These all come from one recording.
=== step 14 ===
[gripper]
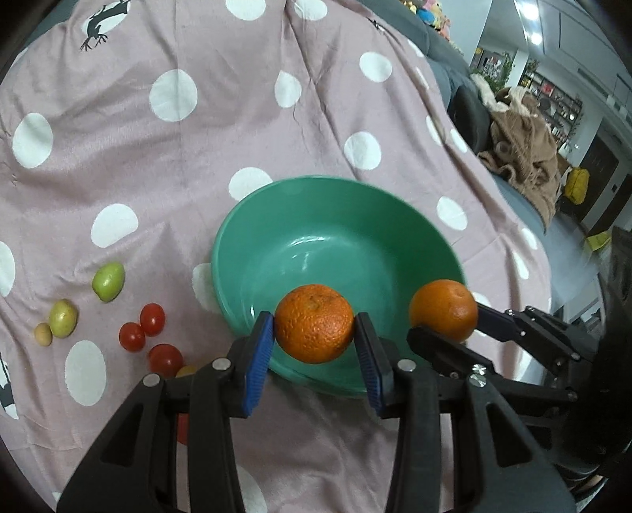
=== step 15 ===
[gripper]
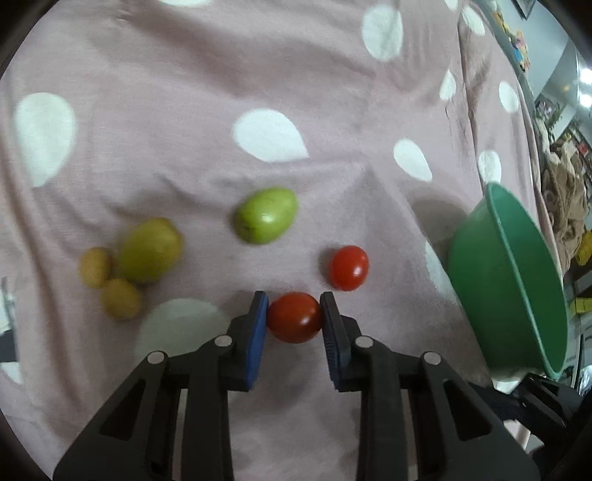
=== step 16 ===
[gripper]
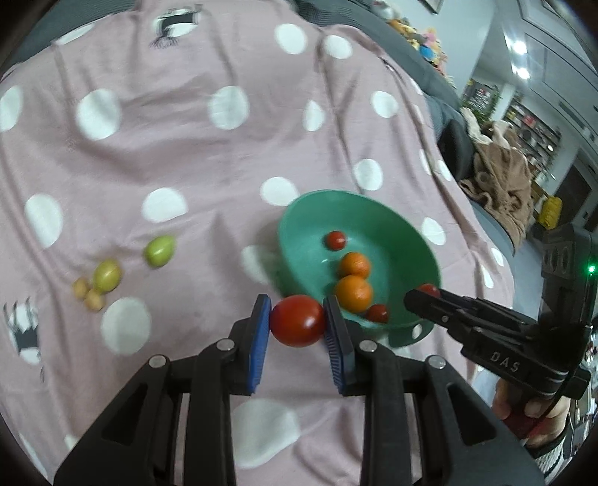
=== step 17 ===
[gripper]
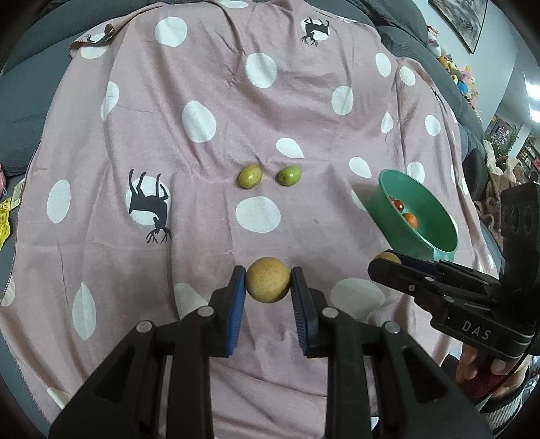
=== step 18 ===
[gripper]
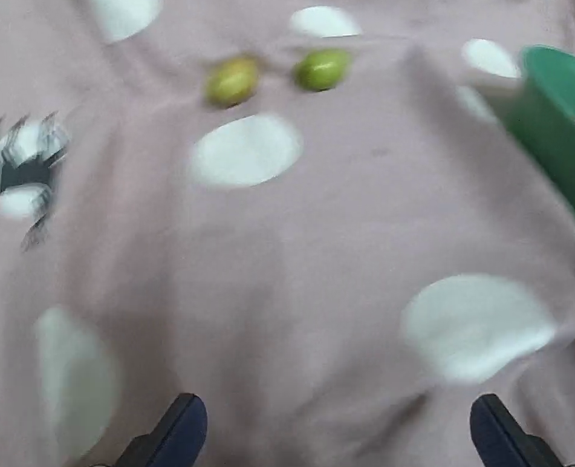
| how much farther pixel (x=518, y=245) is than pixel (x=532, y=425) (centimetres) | 5.5 |
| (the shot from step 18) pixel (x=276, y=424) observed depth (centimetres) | 11.4 |
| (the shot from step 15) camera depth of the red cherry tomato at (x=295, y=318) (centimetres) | 10.6 |
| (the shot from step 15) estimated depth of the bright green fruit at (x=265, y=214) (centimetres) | 13.7 |
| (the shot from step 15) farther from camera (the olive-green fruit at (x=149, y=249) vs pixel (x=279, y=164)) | pixel (x=279, y=164) |
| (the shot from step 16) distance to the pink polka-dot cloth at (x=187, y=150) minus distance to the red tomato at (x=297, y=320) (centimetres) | 18.2 |
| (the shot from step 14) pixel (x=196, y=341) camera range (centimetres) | 17.7 |
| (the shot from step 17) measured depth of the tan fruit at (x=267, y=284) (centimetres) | 10.3 |
